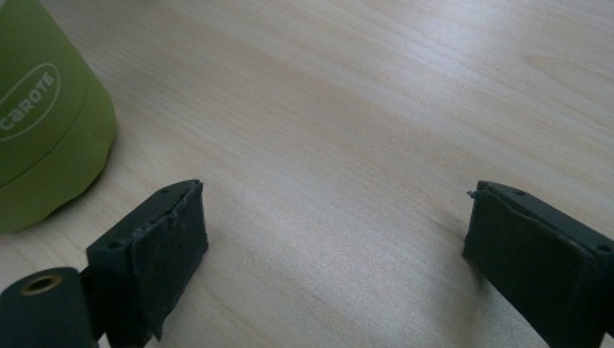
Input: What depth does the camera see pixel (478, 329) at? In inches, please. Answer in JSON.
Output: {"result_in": 3.5}
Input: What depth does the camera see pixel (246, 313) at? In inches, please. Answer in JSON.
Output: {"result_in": 3.6}
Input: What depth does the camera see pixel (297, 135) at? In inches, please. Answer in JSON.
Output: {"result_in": 4.8}
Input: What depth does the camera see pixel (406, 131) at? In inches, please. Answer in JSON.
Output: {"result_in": 4.8}
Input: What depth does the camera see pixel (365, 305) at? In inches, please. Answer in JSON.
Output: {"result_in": 3.7}
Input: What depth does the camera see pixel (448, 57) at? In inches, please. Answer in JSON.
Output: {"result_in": 5.6}
